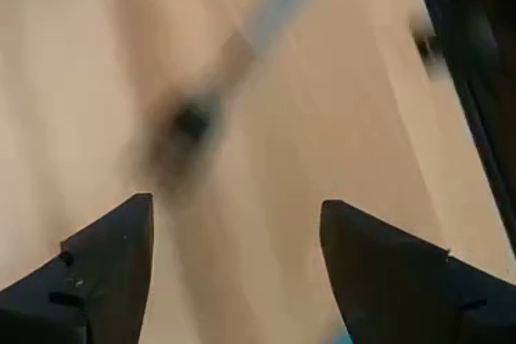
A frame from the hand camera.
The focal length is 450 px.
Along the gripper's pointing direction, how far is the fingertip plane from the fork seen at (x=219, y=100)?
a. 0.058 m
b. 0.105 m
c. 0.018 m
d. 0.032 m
b.
